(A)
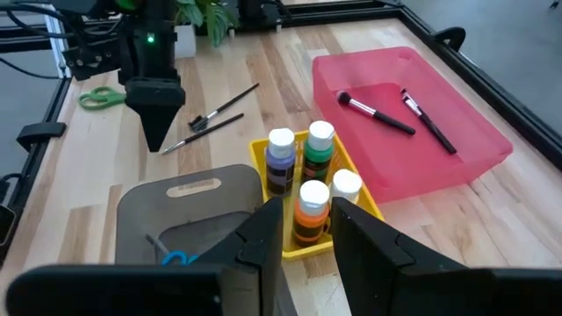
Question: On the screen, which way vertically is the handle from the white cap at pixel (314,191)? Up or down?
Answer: up

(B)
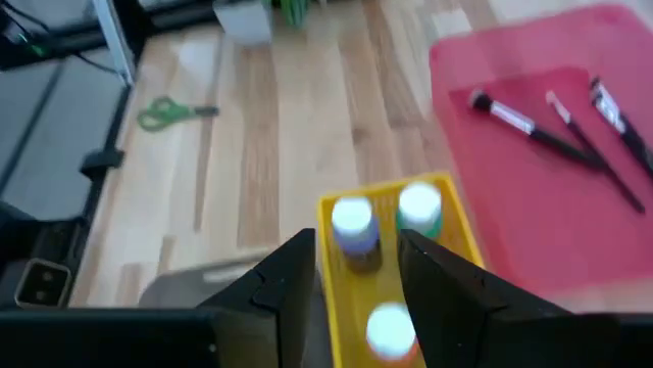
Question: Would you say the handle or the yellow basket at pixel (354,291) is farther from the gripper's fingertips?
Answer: the handle

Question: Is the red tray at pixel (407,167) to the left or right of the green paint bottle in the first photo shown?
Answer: right

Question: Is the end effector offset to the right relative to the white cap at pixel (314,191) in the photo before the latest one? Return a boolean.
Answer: false

